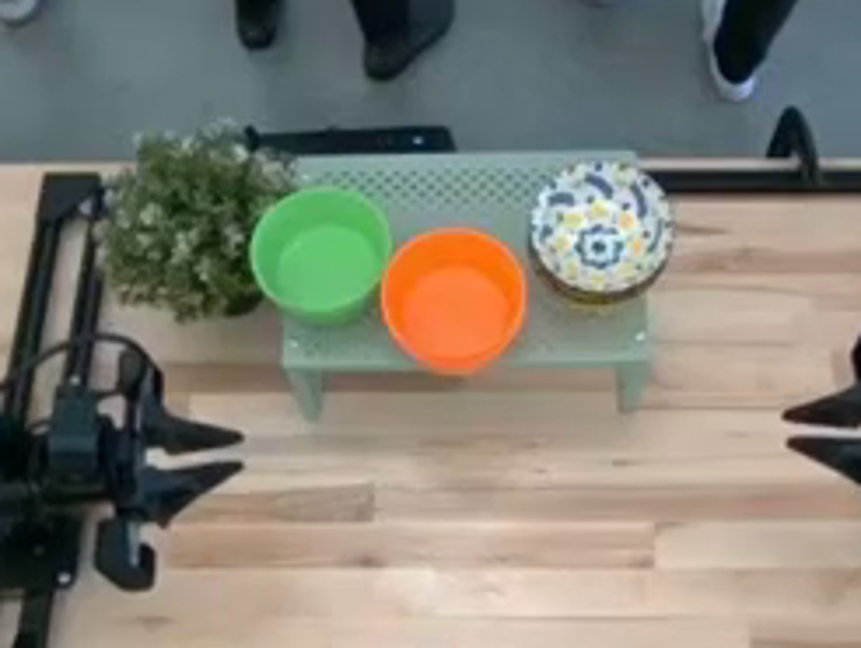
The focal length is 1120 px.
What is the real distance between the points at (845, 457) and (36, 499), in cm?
61.7
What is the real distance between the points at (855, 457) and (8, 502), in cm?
64.7
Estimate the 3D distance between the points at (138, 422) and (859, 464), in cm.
56.2
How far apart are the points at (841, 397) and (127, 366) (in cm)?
55.9
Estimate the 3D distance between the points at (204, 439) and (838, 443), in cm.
48.8
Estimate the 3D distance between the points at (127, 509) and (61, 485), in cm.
5.3
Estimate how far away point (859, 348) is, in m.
0.936
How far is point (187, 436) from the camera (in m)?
0.860
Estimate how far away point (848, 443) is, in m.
0.852
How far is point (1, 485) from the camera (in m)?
0.836
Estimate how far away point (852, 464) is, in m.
0.867
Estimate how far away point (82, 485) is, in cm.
82.0
